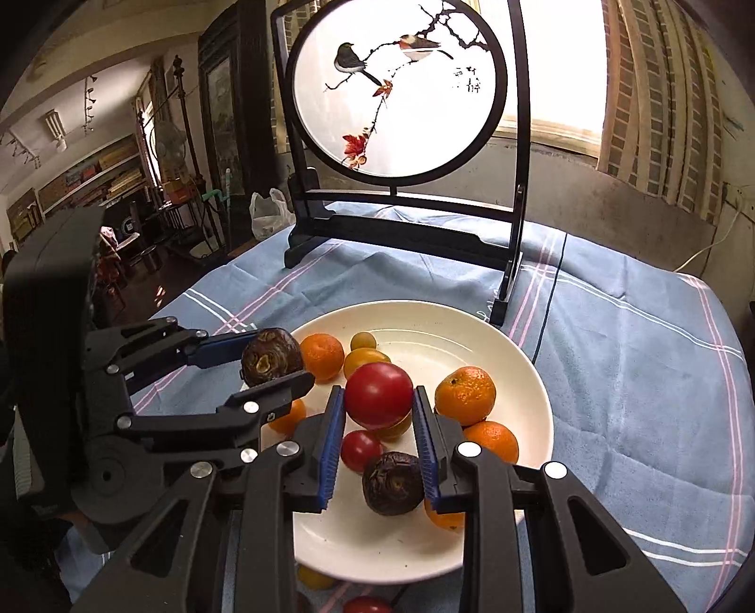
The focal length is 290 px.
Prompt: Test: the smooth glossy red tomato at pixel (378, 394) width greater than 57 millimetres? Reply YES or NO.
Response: NO

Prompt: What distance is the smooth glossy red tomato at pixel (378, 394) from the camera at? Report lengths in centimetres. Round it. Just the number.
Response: 11

